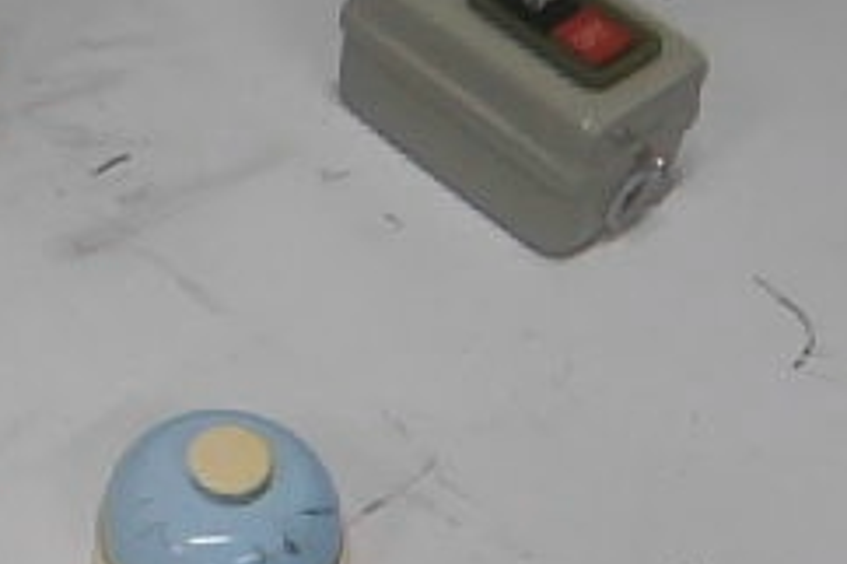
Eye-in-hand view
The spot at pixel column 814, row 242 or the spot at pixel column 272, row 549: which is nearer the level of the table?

The spot at pixel column 814, row 242 is lower.

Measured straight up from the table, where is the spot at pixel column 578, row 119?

It's 5.0 cm up.

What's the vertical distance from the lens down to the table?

It's 35.3 cm up.

